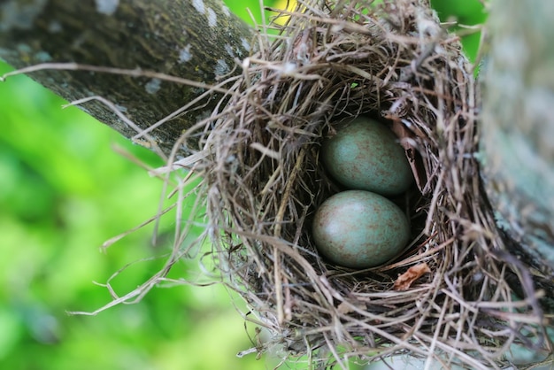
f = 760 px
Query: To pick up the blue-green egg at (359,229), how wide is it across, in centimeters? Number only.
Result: 2
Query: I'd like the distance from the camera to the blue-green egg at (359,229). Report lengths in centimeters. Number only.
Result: 22
